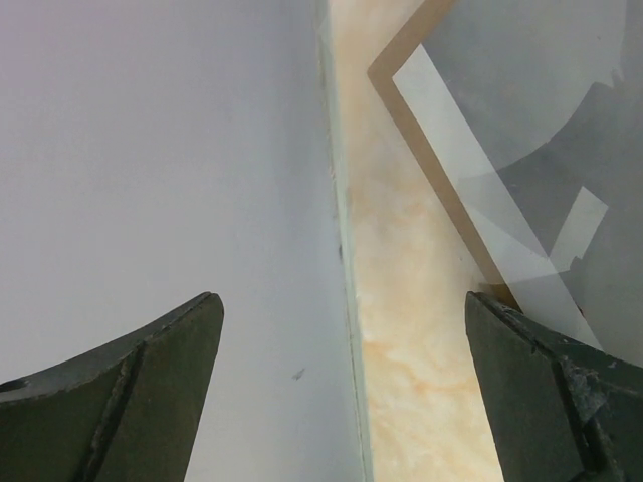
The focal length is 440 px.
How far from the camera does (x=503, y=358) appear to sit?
11.0 cm

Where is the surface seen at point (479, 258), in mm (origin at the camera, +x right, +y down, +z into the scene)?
(52, 6, 140)

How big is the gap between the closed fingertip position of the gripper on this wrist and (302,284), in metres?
0.11

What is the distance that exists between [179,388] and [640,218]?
0.396 feet

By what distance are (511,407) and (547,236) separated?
0.159 feet

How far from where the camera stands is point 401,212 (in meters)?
0.16

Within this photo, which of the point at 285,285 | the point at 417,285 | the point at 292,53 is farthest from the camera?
the point at 285,285

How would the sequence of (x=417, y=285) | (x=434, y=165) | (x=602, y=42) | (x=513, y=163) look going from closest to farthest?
1. (x=602, y=42)
2. (x=513, y=163)
3. (x=434, y=165)
4. (x=417, y=285)

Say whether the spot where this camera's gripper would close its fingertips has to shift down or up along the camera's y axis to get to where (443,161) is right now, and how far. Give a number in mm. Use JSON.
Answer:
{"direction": "up", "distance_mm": 45}

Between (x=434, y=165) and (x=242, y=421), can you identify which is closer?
(x=434, y=165)

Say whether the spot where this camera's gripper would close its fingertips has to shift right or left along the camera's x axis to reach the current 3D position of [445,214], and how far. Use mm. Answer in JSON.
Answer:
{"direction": "right", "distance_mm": 34}

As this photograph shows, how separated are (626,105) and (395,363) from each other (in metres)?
0.13

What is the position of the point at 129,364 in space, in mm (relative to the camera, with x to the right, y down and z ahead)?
(-37, 24, 86)

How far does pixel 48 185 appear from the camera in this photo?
0.16 m

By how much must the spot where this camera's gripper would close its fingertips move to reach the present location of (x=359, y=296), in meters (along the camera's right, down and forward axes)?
(0.009, 0.006, 0.046)

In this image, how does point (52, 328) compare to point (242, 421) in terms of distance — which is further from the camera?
point (242, 421)

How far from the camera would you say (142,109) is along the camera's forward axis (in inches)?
7.01

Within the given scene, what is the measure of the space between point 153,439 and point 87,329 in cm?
10.7

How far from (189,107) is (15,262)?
0.09m

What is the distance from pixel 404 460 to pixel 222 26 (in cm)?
22.0

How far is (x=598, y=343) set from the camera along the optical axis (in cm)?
11.9

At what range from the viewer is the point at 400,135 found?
0.15m

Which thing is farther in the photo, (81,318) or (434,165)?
(81,318)

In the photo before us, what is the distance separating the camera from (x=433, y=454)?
7.56 inches

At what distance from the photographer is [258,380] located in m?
0.25

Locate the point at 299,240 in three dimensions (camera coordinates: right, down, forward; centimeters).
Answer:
(-1.2, 0.0, 24.3)

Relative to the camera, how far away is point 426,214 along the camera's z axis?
0.495 ft
